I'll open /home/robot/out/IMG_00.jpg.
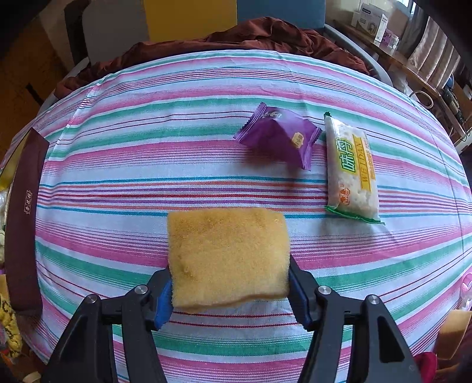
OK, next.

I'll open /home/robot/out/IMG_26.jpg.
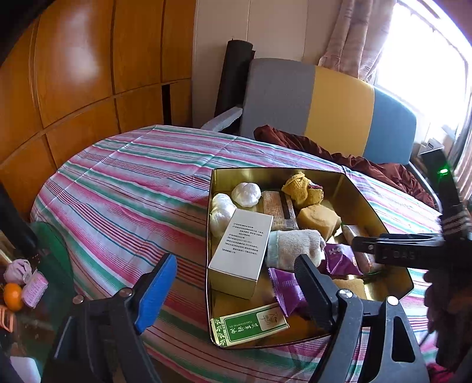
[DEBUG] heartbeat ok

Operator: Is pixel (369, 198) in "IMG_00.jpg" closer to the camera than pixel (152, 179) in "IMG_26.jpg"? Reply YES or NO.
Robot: YES
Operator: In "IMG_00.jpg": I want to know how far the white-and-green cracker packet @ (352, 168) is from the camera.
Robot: Roughly 120 mm
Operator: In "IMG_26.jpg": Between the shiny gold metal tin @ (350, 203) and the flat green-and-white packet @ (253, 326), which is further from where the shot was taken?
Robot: The shiny gold metal tin
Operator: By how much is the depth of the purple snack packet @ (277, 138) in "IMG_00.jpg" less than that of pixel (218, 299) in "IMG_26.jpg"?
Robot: 69 mm
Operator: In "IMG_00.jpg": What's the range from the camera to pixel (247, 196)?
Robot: Roughly 135 mm
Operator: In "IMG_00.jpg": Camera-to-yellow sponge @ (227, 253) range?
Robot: Roughly 93 mm
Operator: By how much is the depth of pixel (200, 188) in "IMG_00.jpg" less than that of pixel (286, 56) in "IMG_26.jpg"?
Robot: 711 mm
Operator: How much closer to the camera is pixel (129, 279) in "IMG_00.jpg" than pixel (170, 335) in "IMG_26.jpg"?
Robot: 42 mm
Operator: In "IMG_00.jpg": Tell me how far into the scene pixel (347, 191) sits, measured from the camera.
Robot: Roughly 114 mm
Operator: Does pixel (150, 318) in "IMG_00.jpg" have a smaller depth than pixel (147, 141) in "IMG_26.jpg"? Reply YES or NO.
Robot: YES
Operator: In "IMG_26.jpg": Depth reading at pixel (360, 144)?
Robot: Roughly 808 mm
